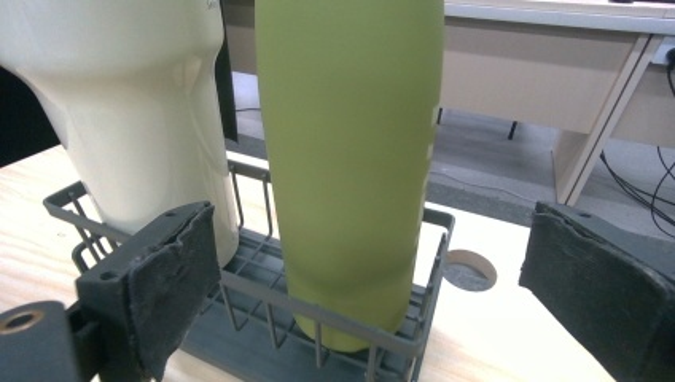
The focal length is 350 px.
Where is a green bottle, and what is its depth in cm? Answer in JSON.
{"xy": [351, 51], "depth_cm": 10.1}
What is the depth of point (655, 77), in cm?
110.5
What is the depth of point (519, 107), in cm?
132.3
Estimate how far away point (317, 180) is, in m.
0.127
